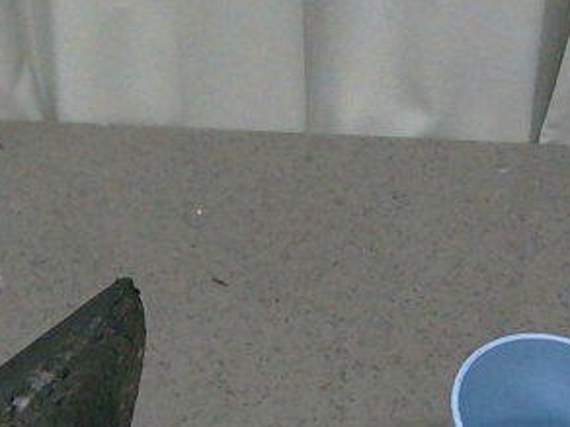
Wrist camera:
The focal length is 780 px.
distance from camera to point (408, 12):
0.584 metres
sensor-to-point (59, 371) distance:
0.084 metres
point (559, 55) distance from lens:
0.594 metres
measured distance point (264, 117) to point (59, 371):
0.581 metres
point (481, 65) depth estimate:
0.597 metres
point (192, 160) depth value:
0.626 metres
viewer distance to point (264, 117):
0.657 metres
